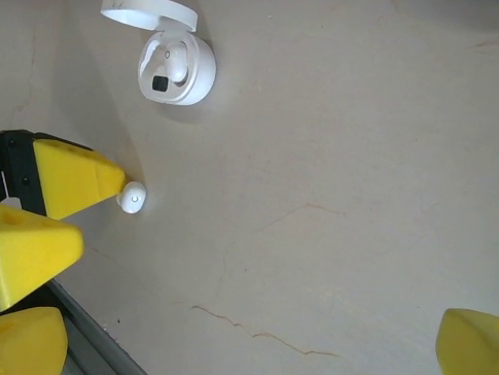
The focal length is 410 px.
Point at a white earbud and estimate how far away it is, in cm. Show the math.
Position in the image: (176, 65)
Edges: (174, 42), (176, 83)
Apparent size = sqrt((176 - 174)**2 + (83 - 42)**2) = 41 px
Real size ~ 2.1 cm
Distance = focal length * real size / apparent size = 410 * 2.1 / 41 = 21.0 cm
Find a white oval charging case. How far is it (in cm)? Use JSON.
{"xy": [171, 29], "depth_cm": 23.2}
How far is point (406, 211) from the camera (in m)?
0.153
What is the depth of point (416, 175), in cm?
15.1
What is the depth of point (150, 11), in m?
0.193
